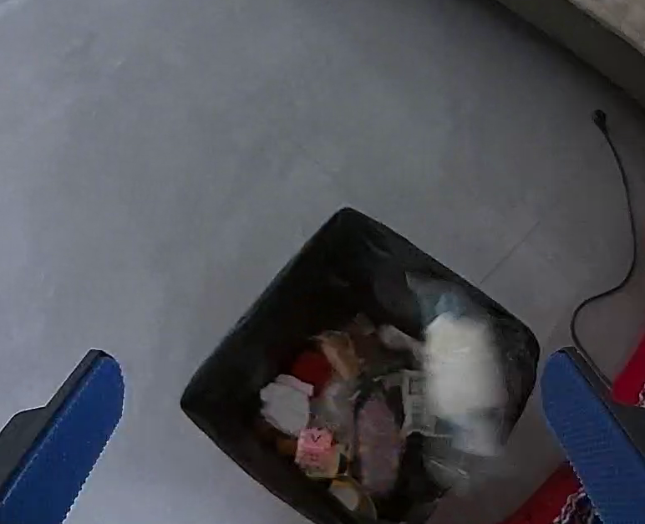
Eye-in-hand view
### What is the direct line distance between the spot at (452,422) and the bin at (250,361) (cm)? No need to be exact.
about 31 cm

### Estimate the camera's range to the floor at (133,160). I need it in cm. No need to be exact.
about 98 cm

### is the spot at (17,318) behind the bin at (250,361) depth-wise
yep

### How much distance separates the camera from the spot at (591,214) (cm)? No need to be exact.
about 89 cm

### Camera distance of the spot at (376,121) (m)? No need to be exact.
about 0.99 m

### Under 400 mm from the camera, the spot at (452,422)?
nope

